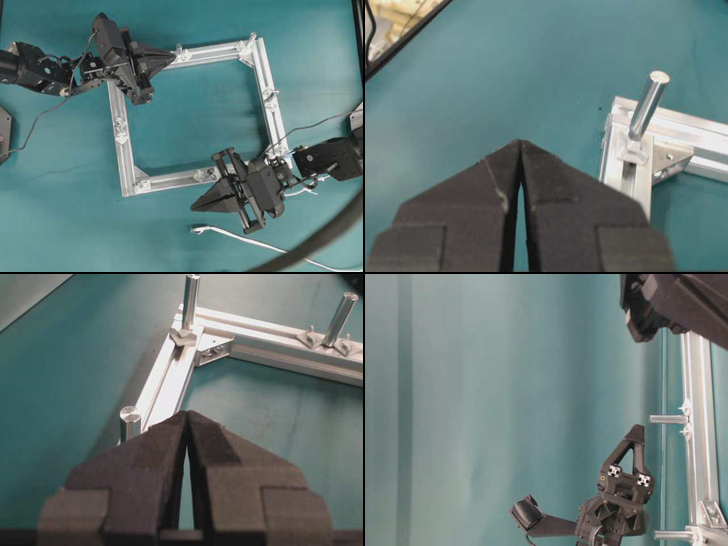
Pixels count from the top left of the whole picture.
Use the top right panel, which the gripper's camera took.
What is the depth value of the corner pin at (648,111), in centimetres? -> 25.7 cm from the camera.
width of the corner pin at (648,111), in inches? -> My estimate is 0.4 in.
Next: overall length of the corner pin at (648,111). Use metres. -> 0.049 m end to end.
